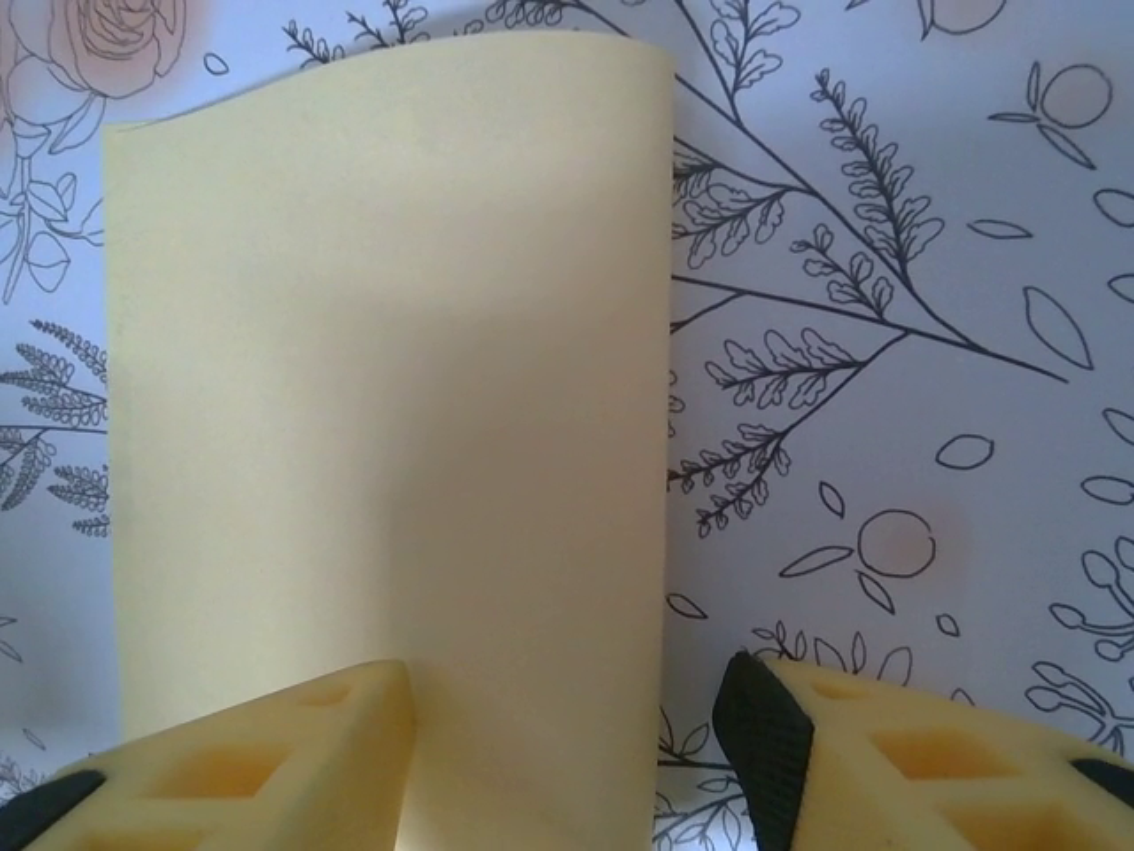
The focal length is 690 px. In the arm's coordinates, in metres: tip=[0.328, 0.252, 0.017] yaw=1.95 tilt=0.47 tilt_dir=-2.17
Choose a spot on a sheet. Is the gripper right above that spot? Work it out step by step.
Sheet: pixel (390, 390)
Where the gripper would land: (584, 682)
Error right in the picture ≈ -0.027 m
Error up in the picture ≈ 0.041 m
Picture right, in the arm's axes = (cos(yaw), sin(yaw)) = (cos(1.95), sin(1.95)) = (-0.370, 0.929)
Picture up, in the arm's axes = (-sin(yaw), cos(yaw)) = (-0.929, -0.370)
Move = error right × picture right + error up × picture up = -0.027 × (-0.370, 0.929) + 0.041 × (-0.929, -0.370) = (-0.028, -0.040) m
Target = tip + move = (0.328, 0.252) + (-0.028, -0.040) = (0.300, 0.212) m
Length of the move = √((-0.028)² + (-0.040)²) = 0.049 m
Lined up (within 0.02 m)? 0.049 ≥ 0.02, so no
